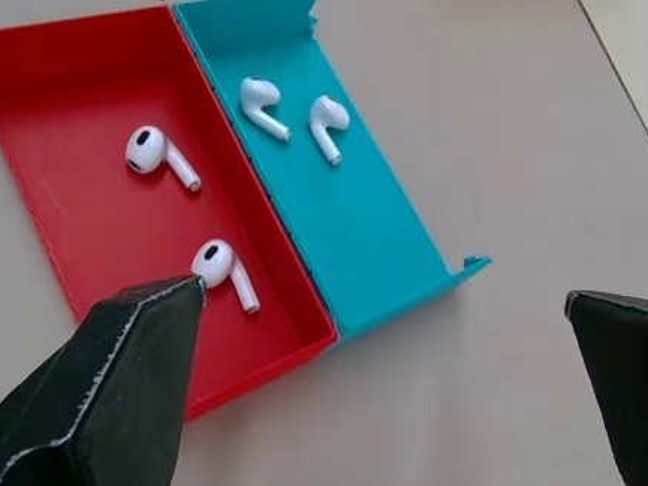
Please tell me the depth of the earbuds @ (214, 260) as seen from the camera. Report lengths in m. approx. 0.214 m
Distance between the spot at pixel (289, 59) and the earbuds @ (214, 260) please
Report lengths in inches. approx. 4.4 in
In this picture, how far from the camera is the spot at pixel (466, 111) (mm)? approx. 303 mm
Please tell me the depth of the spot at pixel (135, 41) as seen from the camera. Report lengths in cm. approx. 23.6 cm
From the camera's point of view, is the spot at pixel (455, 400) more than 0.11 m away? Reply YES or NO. YES
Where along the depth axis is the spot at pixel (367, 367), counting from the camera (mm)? approx. 230 mm
